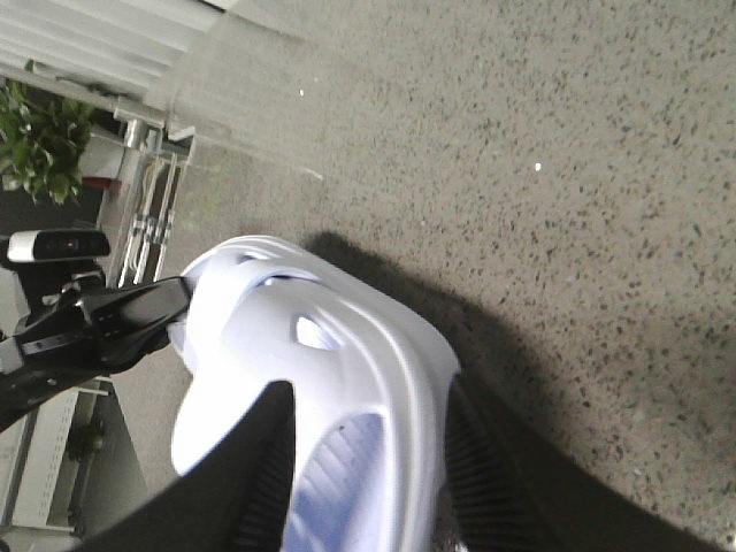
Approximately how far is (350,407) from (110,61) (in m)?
1.330

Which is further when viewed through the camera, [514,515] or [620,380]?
[620,380]

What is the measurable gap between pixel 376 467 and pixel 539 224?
11.4 cm

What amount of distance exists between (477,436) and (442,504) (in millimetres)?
158

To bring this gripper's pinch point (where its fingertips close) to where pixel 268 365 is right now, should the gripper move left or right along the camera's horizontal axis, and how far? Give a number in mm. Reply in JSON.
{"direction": "left", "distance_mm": 42}

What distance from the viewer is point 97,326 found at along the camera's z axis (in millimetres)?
359

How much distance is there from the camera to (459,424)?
0.103m

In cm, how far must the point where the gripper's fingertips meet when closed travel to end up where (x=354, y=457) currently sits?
8.3

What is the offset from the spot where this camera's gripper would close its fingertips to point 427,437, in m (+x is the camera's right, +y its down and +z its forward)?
(0.017, 0.023, 0.063)

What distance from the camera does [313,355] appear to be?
0.215 metres

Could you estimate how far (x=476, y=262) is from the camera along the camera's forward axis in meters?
0.254

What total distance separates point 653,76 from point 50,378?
35.9cm

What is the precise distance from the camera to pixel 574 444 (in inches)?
7.58

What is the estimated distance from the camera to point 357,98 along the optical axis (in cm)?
39.9

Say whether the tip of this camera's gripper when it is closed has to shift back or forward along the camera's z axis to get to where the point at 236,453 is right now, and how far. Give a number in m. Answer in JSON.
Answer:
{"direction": "back", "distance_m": 0.033}

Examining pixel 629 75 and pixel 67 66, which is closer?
pixel 629 75

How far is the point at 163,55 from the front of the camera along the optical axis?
117.1 cm

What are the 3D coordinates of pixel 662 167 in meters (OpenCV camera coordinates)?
(0.096, -0.032, 0.188)

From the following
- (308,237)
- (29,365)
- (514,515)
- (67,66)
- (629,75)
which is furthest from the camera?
(67,66)

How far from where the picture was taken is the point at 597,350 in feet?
0.634

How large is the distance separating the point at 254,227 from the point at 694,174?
0.410 metres

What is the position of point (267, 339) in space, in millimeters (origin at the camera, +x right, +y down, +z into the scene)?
(-43, 31, 231)

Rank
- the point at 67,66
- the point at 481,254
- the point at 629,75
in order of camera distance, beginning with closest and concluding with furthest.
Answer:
the point at 629,75, the point at 481,254, the point at 67,66

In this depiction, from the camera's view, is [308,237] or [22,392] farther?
[308,237]

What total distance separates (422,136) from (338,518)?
20.3 centimetres

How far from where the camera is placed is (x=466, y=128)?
28.3cm

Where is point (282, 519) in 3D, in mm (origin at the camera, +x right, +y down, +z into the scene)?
(-15, 43, 96)
